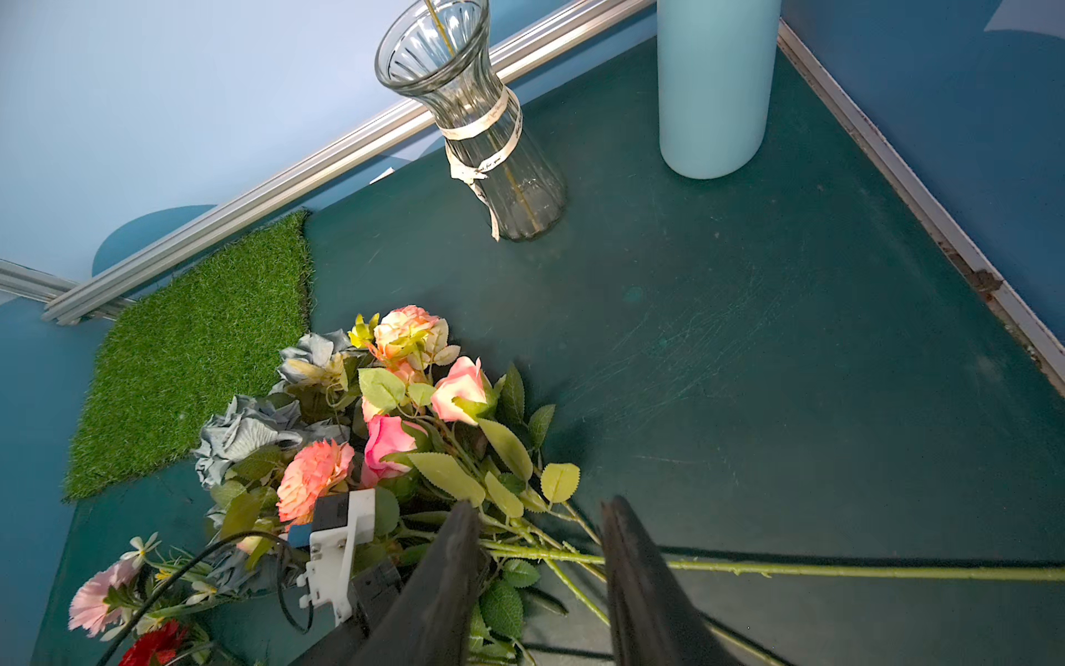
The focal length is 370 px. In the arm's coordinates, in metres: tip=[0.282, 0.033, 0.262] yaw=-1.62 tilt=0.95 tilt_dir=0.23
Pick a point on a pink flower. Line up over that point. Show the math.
Pink flower: pixel (319, 465)
Going straight down, the gripper lands at: (645, 511)
Gap right in the picture ≈ -0.258 m
Gap up in the picture ≈ 0.030 m
Picture right, in the arm's axes = (cos(yaw), sin(yaw)) = (cos(-1.62), sin(-1.62)) = (-0.049, -0.999)
Picture up, in the arm's axes = (-sin(yaw), cos(yaw)) = (0.999, -0.049)
Move = gap right * picture right + gap up * picture up = -0.258 * (-0.049, -0.999) + 0.030 * (0.999, -0.049) = (0.043, 0.256) m
Target = tip + move = (0.282, 0.033) + (0.043, 0.256) = (0.325, 0.289) m
Distance to move = sqrt(0.043^2 + 0.256^2) = 0.260 m
Lined up already (within 0.02 m)? 0.260 >= 0.02, so no
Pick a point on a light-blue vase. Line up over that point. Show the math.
Light-blue vase: pixel (715, 35)
Going straight down, the gripper lands at: (645, 511)
Gap right in the picture ≈ 0.096 m
Gap up in the picture ≈ 0.289 m
Picture right, in the arm's axes = (cos(yaw), sin(yaw)) = (cos(-1.62), sin(-1.62)) = (-0.049, -0.999)
Picture up, in the arm's axes = (-sin(yaw), cos(yaw)) = (0.999, -0.049)
Move = gap right * picture right + gap up * picture up = 0.096 * (-0.049, -0.999) + 0.289 * (0.999, -0.049) = (0.284, -0.110) m
Target = tip + move = (0.282, 0.033) + (0.284, -0.110) = (0.566, -0.077) m
Distance to move = sqrt(0.284^2 + (-0.110)^2) = 0.305 m
Lined up already (within 0.02 m)? 0.305 >= 0.02, so no
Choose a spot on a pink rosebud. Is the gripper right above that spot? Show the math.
Pink rosebud: pixel (390, 440)
Going straight down, the gripper lands at: (645, 511)
Gap right in the picture ≈ -0.216 m
Gap up in the picture ≈ 0.053 m
Picture right, in the arm's axes = (cos(yaw), sin(yaw)) = (cos(-1.62), sin(-1.62)) = (-0.049, -0.999)
Picture up, in the arm's axes = (-sin(yaw), cos(yaw)) = (0.999, -0.049)
Move = gap right * picture right + gap up * picture up = -0.216 * (-0.049, -0.999) + 0.053 * (0.999, -0.049) = (0.064, 0.213) m
Target = tip + move = (0.282, 0.033) + (0.064, 0.213) = (0.346, 0.246) m
Distance to move = sqrt(0.064^2 + 0.213^2) = 0.222 m
Lined up (within 0.02 m)? 0.222 >= 0.02, so no
